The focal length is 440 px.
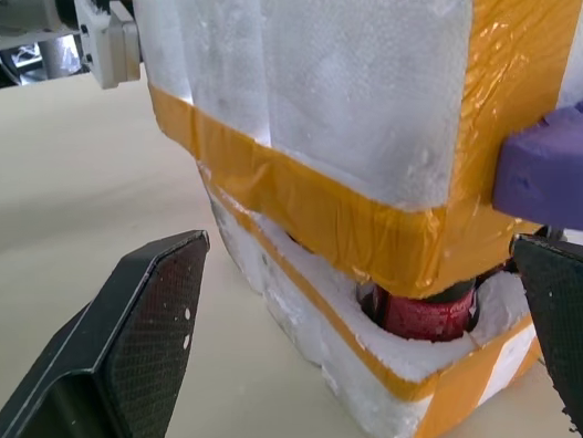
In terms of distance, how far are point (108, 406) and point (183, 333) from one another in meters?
0.03

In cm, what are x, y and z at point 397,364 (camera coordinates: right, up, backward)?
(4.6, -6.3, -18.7)

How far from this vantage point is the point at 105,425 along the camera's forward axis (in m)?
0.06

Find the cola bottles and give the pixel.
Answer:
(426, 314)

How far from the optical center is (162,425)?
2.97 inches

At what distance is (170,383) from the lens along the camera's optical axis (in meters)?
0.08

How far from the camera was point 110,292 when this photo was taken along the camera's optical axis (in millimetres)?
71

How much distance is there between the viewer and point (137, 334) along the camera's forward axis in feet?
0.22

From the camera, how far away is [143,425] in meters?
0.07

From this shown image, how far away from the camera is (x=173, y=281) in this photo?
0.271ft

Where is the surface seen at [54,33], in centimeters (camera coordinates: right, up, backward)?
(-20.7, 16.2, -38.2)

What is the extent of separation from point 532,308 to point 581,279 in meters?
0.02

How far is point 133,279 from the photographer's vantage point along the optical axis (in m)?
0.07

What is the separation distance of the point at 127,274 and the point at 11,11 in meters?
0.39
